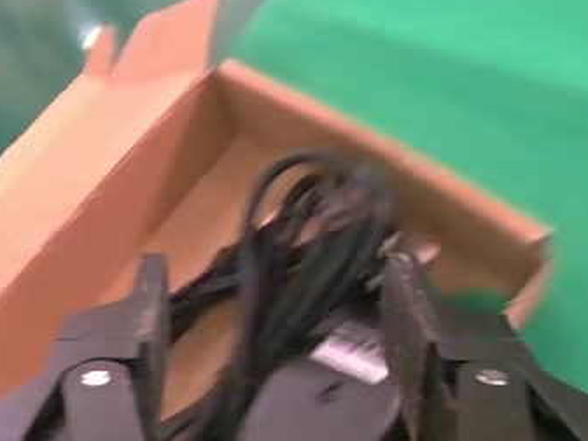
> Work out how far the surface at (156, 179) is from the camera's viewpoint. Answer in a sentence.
Looking through the camera, the surface at (156, 179) is about 39.5 cm away.
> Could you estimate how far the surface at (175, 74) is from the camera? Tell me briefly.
The surface at (175, 74) sits 41.6 cm from the camera.
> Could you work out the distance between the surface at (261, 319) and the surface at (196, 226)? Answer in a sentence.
The direct distance between the surface at (261, 319) and the surface at (196, 226) works out to 9.3 cm.
